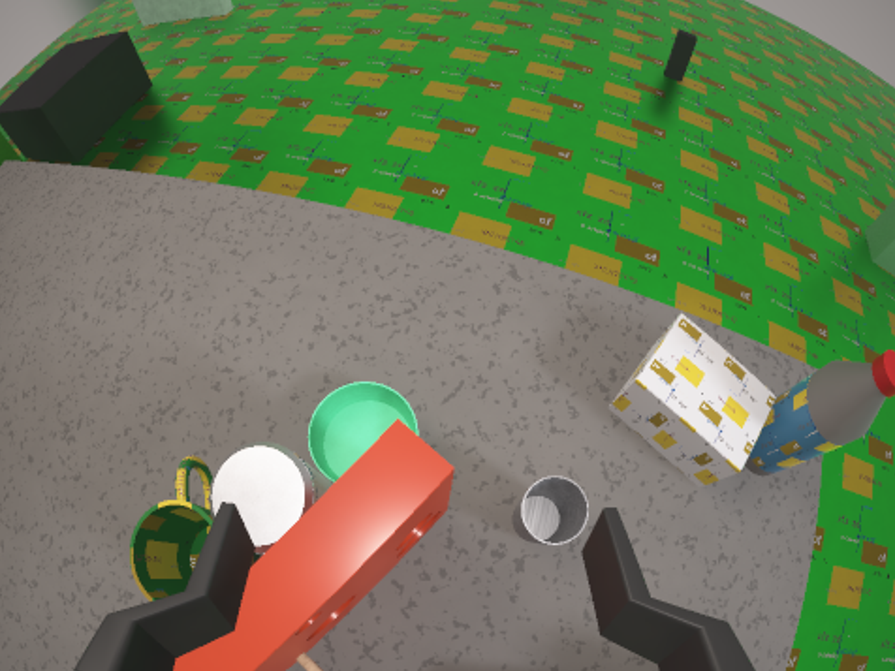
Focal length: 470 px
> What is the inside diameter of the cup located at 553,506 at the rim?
4.4 centimeters
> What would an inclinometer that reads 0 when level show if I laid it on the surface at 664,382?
0°
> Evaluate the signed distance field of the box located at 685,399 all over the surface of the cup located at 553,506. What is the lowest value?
9.3 centimeters
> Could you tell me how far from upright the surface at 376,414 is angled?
90°
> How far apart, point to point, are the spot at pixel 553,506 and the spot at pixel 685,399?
13.3 centimeters
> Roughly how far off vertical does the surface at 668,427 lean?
0°
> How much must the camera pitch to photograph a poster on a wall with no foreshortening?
62°
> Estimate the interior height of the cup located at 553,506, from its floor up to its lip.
6.1 centimeters
